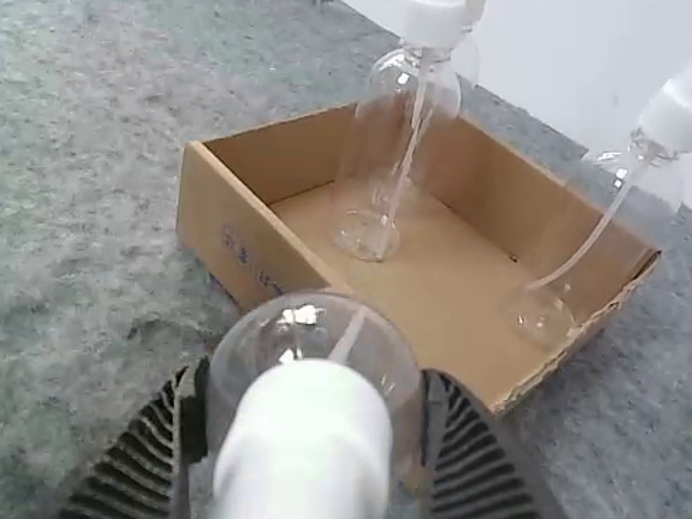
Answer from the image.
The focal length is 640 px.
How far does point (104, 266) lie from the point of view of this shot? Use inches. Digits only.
12.8
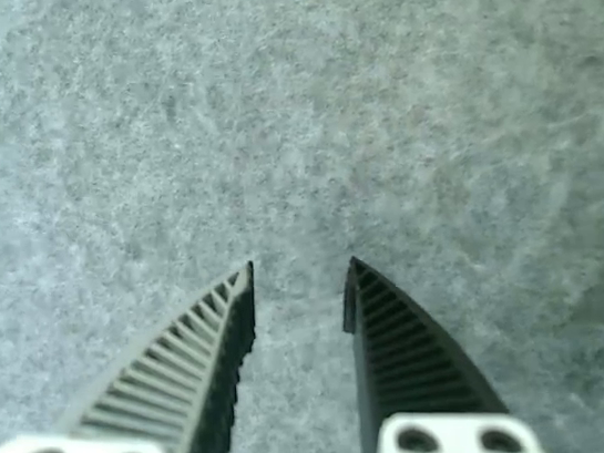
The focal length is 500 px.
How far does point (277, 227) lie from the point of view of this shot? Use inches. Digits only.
6.2
